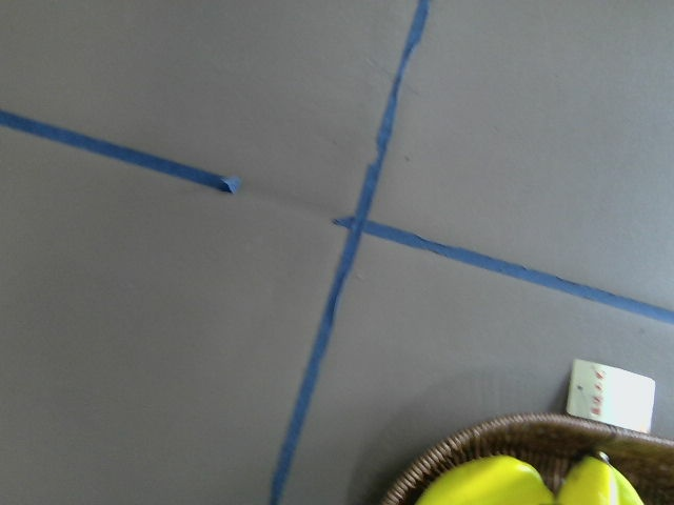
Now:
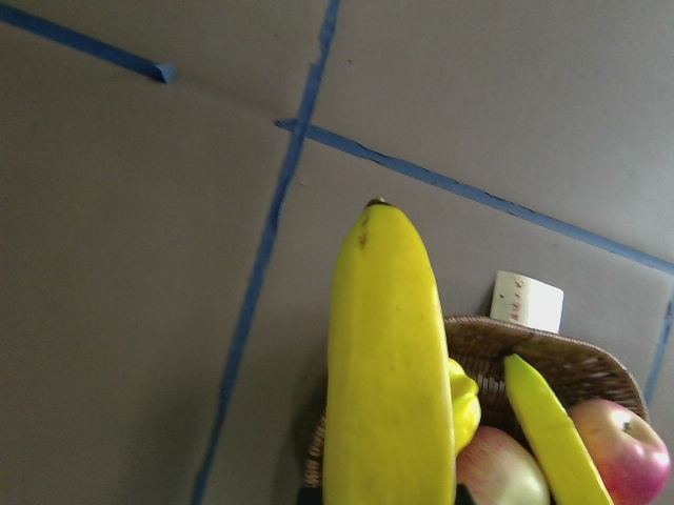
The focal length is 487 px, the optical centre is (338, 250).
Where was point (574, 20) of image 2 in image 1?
[648, 91]
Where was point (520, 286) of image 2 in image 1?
[601, 377]
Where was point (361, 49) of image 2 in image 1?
[416, 145]
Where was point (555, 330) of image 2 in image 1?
[644, 428]
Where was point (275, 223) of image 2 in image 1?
[334, 317]
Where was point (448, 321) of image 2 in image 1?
[513, 420]
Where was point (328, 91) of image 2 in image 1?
[384, 187]
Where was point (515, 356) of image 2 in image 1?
[597, 456]
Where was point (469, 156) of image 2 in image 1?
[535, 240]
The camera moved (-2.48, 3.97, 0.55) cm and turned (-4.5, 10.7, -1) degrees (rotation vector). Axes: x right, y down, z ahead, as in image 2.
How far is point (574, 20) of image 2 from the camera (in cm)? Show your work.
Same point in image 1: (648, 91)
Lens distortion: small
Corrected for the turn = (648, 91) rotated by (4.5, -10.7, 1) degrees = (542, 69)
Shift in y = 69 - 20 = 49 px
Pixels from centre = 69 - 250 = -181 px
Depth = (focal length × move down - pixels from centre × move ahead) / shift = (487 × 3.97 - (-181) × 0.55) / 49 = (1933.39 - (-99.55)) / 49 = 2032.94 / 49 = 41.5 cm
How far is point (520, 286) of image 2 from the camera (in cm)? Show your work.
Same point in image 1: (601, 377)
Lens distortion: small
Corrected for the turn = (601, 377) rotated by (4.5, -10.7, 1) degrees = (488, 332)
Shift in y = 332 - 286 = 46 px
Pixels from centre = 332 - 250 = 82 px
Depth = (focal length × move down - pixels from centre × move ahead) / shift = (487 × 3.97 - 82 × 0.55) / 46 = (1933.39 - 45.1) / 46 = 1888.29 / 46 = 41.0 cm
